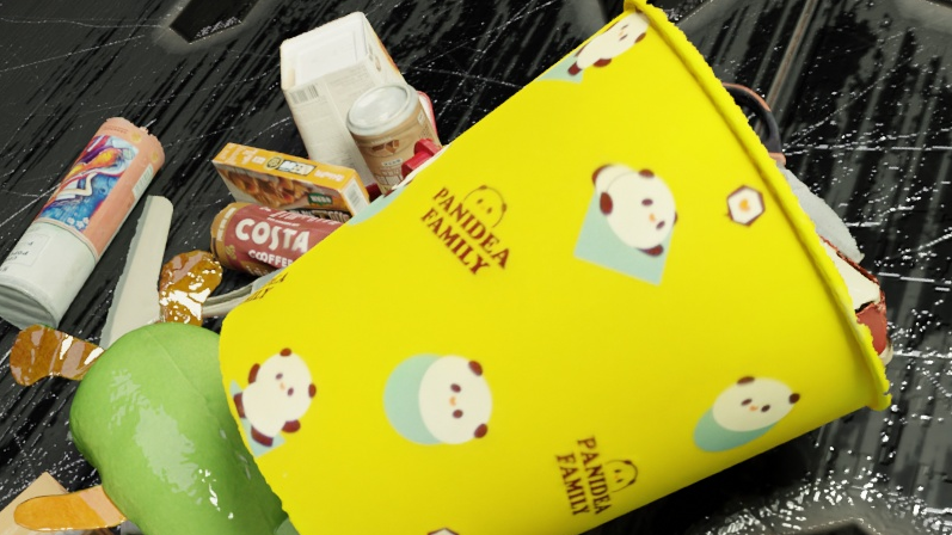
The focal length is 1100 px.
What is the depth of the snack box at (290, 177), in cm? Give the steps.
Opposite edges: (214, 166), (370, 201)
True size ~ 13.2 cm
Size in the image = sqrt((370 - 214)**2 + (201 - 166)**2) = 160 px
Distance = focal length * true size / size in the image = 1100 * 13.2 / 160 = 90.8 cm
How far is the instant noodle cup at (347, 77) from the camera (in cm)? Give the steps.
Opposite edges: (287, 40), (398, 184)
True size ~ 15.2 cm
Size in the image = sqrt((398 - 287)**2 + (184 - 40)**2) = 182 px
Distance = focal length * true size / size in the image = 1100 * 15.2 / 182 = 91.9 cm
